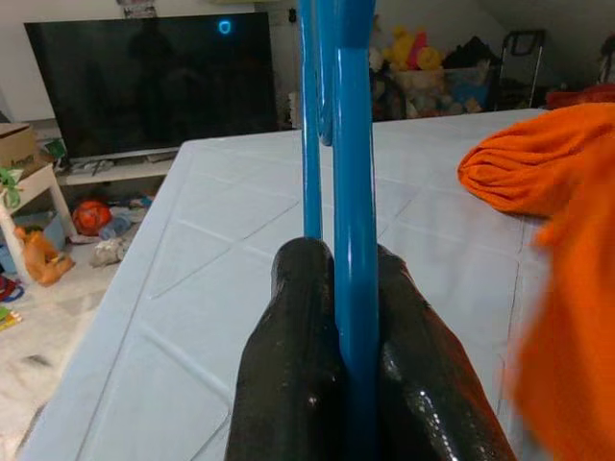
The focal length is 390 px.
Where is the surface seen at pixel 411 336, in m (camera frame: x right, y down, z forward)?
(0.015, 0.017, 0.062)

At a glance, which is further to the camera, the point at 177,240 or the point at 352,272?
the point at 177,240

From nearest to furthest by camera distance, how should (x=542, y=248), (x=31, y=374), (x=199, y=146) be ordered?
(x=542, y=248)
(x=199, y=146)
(x=31, y=374)

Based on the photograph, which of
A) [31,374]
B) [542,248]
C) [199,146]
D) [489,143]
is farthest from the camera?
[31,374]

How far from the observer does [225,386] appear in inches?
7.68

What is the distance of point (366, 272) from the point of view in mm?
63

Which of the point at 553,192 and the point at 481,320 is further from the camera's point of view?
the point at 553,192

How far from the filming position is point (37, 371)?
3.936ft

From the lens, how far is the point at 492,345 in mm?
214

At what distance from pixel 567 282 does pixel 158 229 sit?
0.328 metres

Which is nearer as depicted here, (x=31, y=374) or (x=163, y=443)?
(x=163, y=443)

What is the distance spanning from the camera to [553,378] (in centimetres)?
18.9

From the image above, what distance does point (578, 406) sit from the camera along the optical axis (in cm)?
17.5

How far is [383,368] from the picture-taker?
6.0 centimetres

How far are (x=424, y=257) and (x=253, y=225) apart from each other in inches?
6.22

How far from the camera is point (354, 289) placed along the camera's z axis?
0.062 meters

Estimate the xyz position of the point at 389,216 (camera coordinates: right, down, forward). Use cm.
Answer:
(7.2, -1.1, 37.2)

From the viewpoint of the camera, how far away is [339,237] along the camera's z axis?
0.065m

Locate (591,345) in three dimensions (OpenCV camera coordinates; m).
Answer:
(0.141, 0.060, 0.201)

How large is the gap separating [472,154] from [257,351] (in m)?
0.394

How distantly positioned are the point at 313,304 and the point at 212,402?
14.7 cm

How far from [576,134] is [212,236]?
311mm
